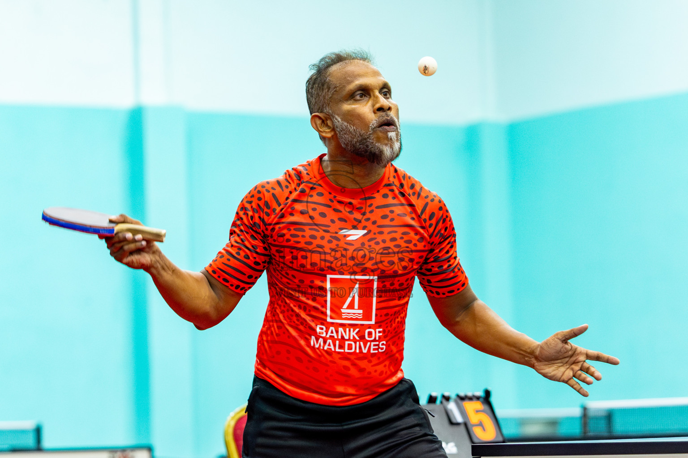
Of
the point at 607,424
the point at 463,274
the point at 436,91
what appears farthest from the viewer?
the point at 436,91

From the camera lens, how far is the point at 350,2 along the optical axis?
14297 millimetres

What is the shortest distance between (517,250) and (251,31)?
13.2ft

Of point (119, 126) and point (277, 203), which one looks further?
point (119, 126)

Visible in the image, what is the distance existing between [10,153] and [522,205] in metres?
5.84

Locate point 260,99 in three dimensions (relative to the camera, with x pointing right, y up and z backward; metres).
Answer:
(-0.86, 1.33, -13.52)

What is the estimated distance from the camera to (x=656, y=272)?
12672 mm

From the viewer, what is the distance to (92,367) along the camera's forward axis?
39.9 feet

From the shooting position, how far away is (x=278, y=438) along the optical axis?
4.34m

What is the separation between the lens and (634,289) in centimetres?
1298

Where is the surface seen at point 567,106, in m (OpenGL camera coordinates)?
(2.40, 1.32, -14.21)

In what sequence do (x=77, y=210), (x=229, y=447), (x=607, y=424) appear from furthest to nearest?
(x=607, y=424) → (x=229, y=447) → (x=77, y=210)

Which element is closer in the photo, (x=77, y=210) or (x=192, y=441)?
(x=77, y=210)

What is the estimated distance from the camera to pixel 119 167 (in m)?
12.6

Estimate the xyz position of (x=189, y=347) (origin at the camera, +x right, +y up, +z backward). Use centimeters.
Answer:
(-144, -111, -1233)

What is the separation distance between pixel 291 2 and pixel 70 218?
33.1ft

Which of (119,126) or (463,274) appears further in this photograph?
(119,126)

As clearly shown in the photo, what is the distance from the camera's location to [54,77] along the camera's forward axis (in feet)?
40.2

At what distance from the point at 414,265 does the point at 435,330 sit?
32.0 ft

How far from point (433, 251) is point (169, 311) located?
7.53m

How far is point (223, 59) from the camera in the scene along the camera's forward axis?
13.2 m

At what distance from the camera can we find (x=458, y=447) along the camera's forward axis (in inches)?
250

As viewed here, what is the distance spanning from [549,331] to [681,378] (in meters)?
2.31
